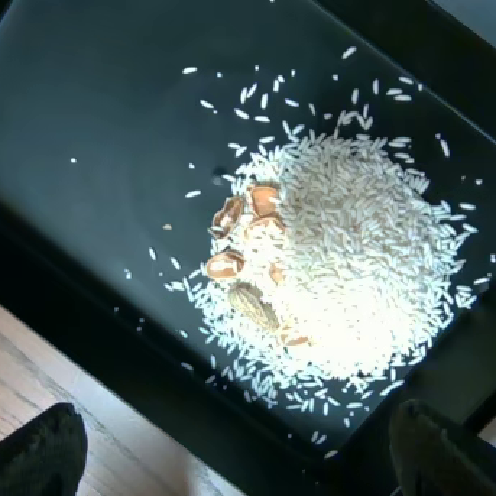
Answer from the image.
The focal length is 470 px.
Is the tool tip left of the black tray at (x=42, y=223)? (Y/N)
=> N
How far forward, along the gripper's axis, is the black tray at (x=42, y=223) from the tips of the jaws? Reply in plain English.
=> Around 14.0 cm forward.
